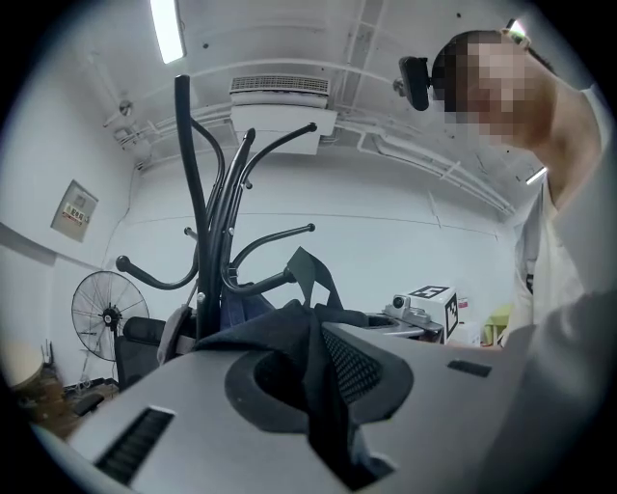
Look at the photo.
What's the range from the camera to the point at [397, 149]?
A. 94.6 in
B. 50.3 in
B
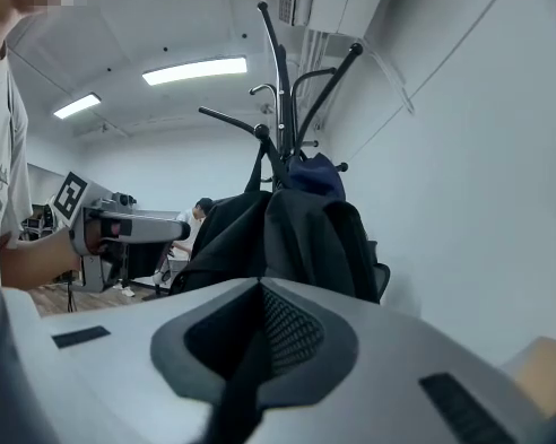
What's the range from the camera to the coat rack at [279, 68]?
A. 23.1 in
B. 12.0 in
B
